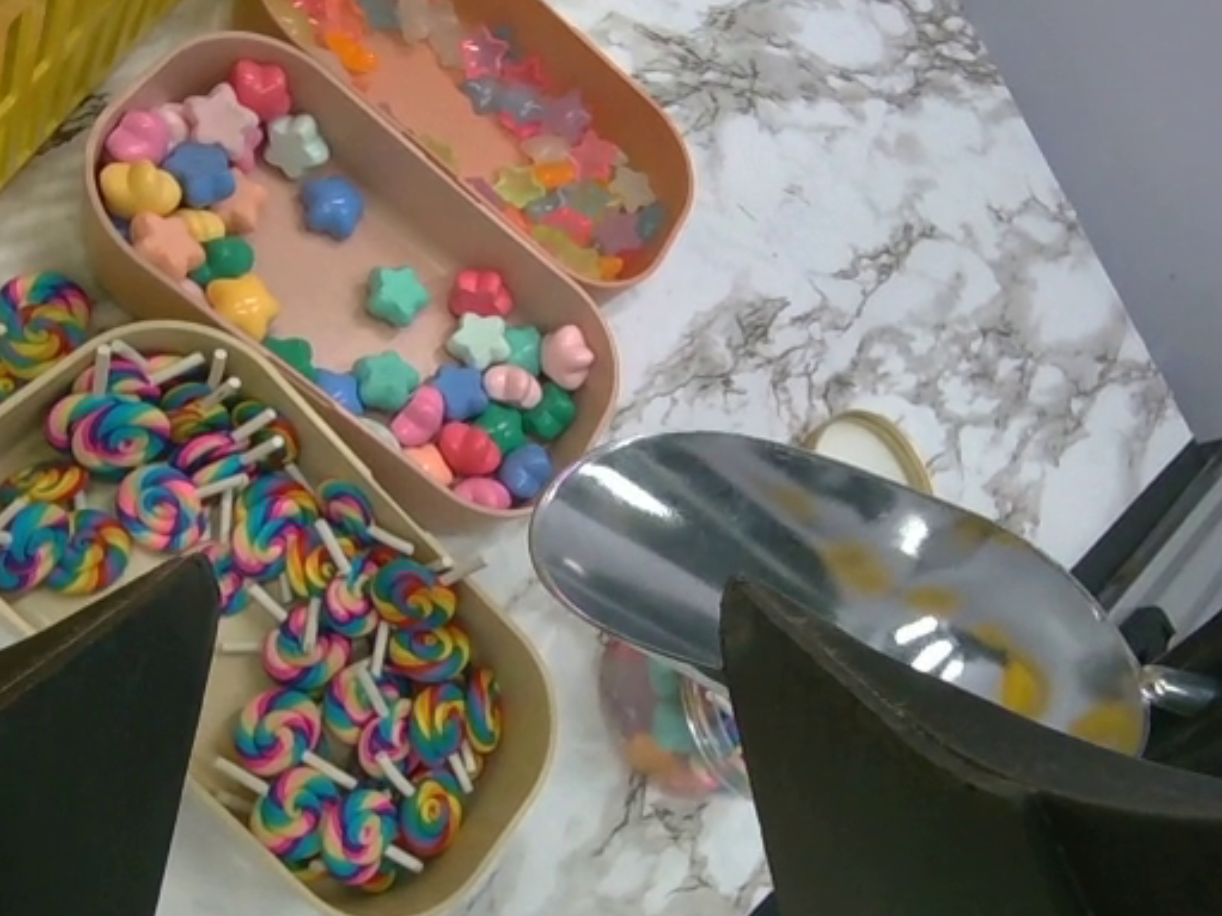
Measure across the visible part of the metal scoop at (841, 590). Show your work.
Real size ≈ 13.0 cm
Opposite edges: (533, 513), (1208, 682)
Apparent size = √((1208 − 533)² + (682 − 513)²) = 696 px
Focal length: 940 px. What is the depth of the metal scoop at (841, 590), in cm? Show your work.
Depth = focal length × real size / apparent size = 940 × 13.0 / 696 = 17.6 cm
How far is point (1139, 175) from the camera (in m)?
0.620
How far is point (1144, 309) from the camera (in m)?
0.653
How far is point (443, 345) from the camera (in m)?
0.358
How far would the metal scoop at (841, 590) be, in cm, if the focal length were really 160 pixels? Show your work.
Depth = focal length × real size / apparent size = 160 × 13.0 / 696 = 3.0 cm
